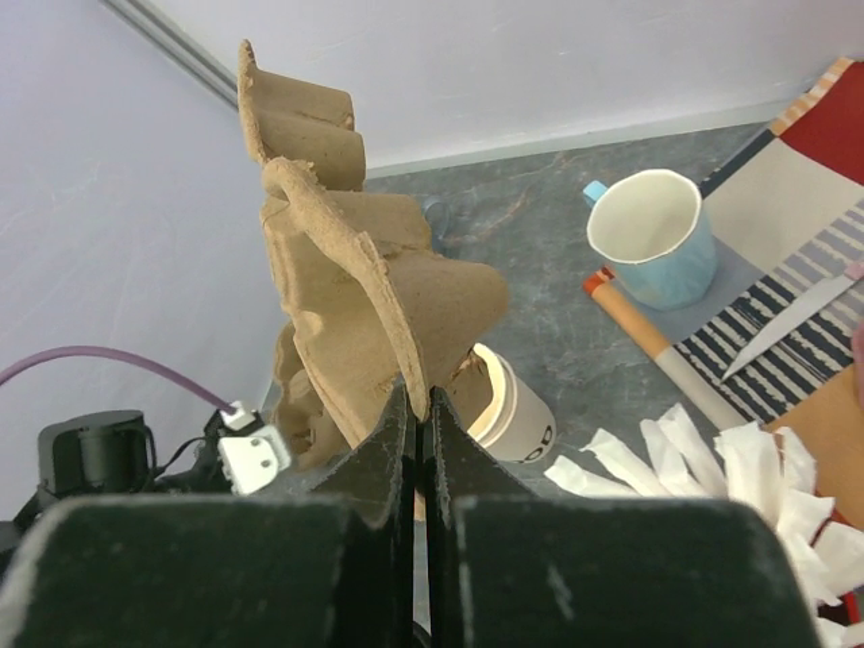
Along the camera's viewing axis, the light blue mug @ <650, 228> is 16.9 in out.
